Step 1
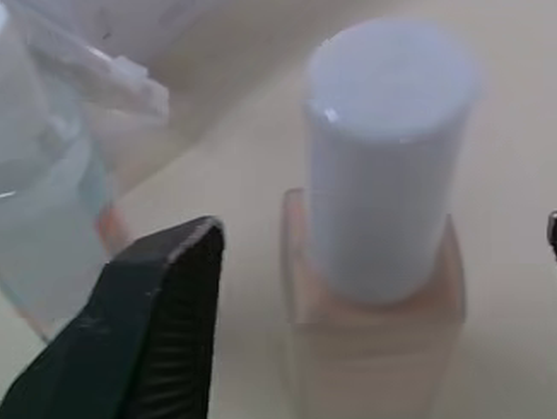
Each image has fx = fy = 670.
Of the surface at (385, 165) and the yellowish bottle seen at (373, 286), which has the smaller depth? the surface at (385, 165)
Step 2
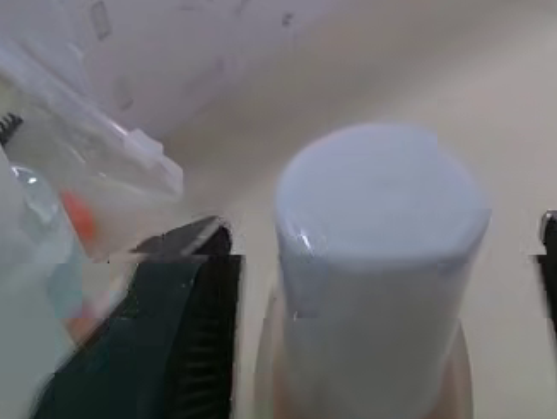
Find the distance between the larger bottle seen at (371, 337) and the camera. 75 millimetres
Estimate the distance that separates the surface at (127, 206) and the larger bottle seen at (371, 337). 146 millimetres
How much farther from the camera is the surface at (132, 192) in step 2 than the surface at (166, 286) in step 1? 132 millimetres
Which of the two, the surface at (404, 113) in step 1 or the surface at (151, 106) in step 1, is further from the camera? the surface at (151, 106) in step 1
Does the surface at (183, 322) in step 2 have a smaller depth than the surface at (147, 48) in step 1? yes
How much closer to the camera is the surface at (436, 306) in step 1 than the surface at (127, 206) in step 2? 94 millimetres
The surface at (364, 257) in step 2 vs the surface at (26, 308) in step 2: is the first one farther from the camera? no
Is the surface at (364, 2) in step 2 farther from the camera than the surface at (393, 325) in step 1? yes
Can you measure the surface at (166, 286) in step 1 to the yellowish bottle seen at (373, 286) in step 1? 41 millimetres
